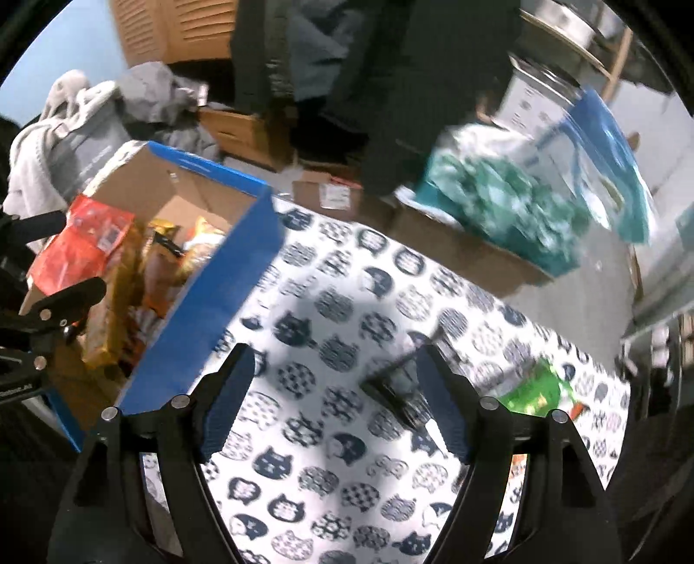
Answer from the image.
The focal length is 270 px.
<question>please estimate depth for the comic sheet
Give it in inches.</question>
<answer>comic sheet not found</answer>
<question>From where this photo was taken, how far away is the cat-print cloth at column 330, row 304 in inches?</question>
<answer>10.9</answer>
<question>is there a dark packet here
Answer yes or no.</question>
<answer>yes</answer>
<question>Give the pixel coordinates of a green packet.</question>
<answer>column 538, row 391</answer>
